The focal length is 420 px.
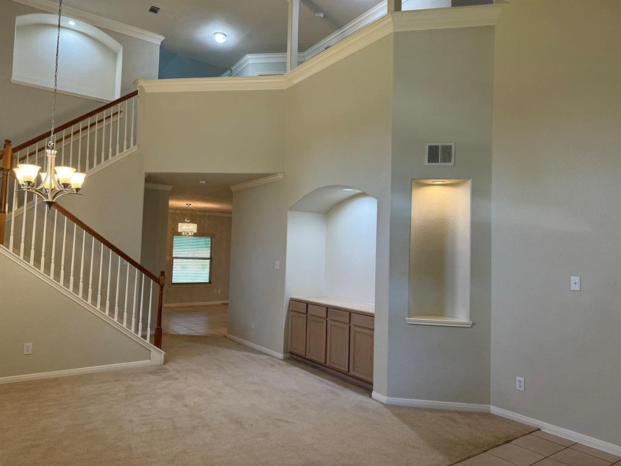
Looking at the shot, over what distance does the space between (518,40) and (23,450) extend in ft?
16.9

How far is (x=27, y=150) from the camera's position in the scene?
5.39 meters

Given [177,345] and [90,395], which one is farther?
[177,345]

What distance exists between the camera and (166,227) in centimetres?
748

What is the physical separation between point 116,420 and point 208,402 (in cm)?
80

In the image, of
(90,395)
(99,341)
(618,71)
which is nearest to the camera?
(618,71)

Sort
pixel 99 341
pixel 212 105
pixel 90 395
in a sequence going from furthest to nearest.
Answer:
pixel 212 105 > pixel 99 341 > pixel 90 395

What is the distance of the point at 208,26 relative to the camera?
7320mm

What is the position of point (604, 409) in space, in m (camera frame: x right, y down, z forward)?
(2.22, 1.34, 3.21)

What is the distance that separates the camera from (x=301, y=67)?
5.45 meters

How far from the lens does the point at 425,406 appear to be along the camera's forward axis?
4.00m

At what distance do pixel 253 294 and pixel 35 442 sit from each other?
11.9 ft

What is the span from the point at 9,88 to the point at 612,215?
297 inches

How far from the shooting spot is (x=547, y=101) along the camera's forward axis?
366 cm

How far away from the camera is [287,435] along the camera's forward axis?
3279 millimetres

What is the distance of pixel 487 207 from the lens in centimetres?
403

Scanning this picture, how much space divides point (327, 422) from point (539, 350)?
1903 millimetres

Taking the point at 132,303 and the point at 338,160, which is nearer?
the point at 338,160

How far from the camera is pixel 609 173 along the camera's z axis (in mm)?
3273

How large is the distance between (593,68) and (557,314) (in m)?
2.00

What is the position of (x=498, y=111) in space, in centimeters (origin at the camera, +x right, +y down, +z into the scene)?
(177, -114, 400)

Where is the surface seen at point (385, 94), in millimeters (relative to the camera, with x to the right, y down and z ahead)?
(767, -1413, 4336)
